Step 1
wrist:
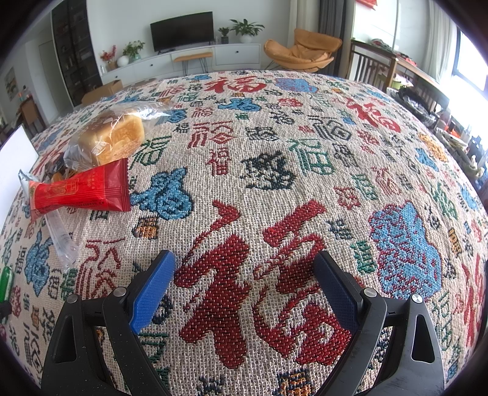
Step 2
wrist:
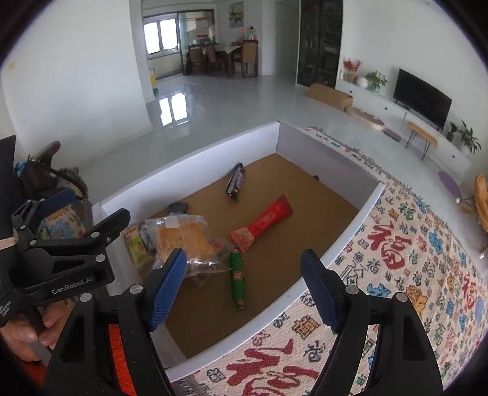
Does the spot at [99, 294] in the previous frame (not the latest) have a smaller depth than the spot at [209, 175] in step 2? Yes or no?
Yes.
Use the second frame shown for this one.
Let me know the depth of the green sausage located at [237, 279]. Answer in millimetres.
About 267 mm.
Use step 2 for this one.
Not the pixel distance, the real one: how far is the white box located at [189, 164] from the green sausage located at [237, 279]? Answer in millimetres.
About 229 mm.
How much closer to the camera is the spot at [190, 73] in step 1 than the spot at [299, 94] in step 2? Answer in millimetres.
496 mm.
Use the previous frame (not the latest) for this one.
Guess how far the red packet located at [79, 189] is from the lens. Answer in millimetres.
About 109 mm.
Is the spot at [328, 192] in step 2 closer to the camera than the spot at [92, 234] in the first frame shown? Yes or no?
No.
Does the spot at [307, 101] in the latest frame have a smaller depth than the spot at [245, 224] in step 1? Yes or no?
No.
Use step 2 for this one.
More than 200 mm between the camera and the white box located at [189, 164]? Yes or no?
Yes.
